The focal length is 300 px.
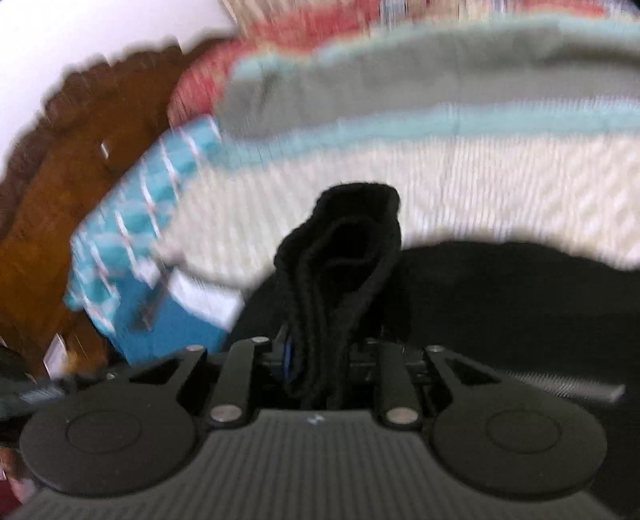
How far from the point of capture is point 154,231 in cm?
63.5

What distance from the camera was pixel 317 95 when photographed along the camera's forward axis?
25.61 inches

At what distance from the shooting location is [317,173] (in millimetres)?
487

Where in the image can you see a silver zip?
[560,382]

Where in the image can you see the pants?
(344, 260)

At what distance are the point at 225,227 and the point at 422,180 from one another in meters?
0.345

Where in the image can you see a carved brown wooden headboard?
(60, 200)

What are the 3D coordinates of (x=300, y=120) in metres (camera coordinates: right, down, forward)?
(-0.042, -0.343, 0.669)

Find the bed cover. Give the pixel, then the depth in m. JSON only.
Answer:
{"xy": [480, 176], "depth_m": 0.309}

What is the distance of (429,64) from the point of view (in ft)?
1.582

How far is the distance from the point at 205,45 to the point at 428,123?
114.7 centimetres

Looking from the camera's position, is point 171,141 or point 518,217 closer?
point 518,217

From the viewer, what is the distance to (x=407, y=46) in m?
0.496

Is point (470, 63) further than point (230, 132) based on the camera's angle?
No

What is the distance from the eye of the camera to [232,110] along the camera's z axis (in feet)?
2.530

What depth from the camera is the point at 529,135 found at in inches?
11.90

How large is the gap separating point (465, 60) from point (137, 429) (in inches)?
25.98

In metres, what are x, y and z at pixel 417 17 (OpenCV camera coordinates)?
(0.273, -0.671, 0.587)

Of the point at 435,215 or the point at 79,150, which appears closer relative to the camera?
the point at 435,215

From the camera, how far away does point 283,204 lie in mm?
476

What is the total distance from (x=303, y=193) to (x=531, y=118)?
1.238ft
